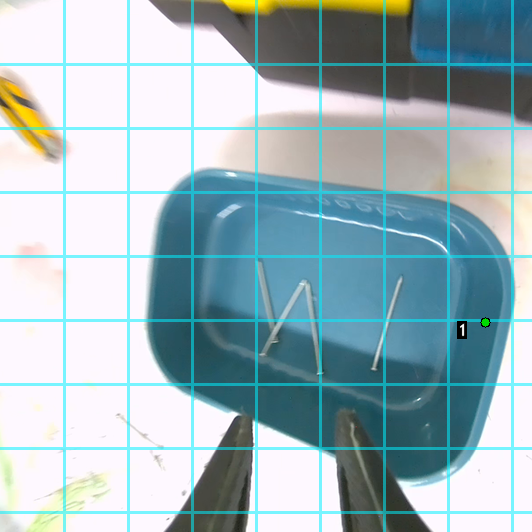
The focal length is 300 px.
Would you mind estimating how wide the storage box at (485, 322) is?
Close to 16.3 centimetres.

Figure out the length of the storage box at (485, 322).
Roughly 24.5 centimetres.

